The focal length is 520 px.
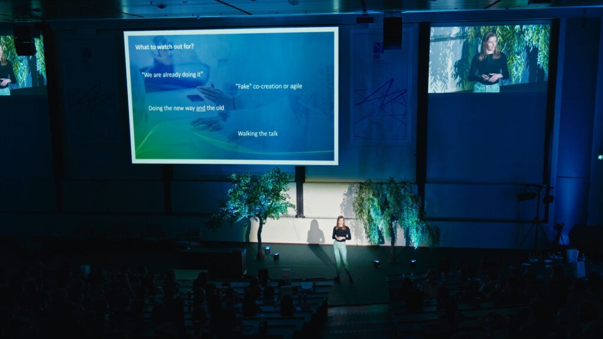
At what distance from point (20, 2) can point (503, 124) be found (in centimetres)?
1013

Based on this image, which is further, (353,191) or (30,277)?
(353,191)

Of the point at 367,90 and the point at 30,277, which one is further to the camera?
the point at 367,90

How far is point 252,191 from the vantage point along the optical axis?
1156 centimetres

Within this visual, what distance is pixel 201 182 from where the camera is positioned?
1335cm

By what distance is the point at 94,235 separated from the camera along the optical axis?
13.7 metres

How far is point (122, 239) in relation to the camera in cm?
1328

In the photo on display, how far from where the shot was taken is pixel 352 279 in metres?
10.7

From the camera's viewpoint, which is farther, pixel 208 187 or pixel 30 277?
pixel 208 187

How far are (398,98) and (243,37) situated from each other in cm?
393

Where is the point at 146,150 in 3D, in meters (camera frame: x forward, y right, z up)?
(12.99, -3.85, 0.48)

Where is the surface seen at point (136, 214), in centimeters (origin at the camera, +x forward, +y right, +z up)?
(1373, -434, -119)

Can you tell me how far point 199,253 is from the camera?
10703mm

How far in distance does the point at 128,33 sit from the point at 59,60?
2.49 meters

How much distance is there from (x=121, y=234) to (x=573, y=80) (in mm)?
11683

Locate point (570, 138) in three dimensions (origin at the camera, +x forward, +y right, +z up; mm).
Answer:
(12250, 6317, 727)

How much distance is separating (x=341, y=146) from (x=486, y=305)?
638cm

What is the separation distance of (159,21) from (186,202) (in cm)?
462

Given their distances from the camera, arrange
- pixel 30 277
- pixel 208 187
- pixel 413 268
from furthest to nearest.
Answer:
pixel 208 187 → pixel 413 268 → pixel 30 277

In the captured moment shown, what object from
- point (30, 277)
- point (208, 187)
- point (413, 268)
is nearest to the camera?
point (30, 277)

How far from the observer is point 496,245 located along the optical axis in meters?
12.4

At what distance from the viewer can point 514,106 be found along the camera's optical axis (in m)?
12.1

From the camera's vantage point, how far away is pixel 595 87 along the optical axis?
12.0 m
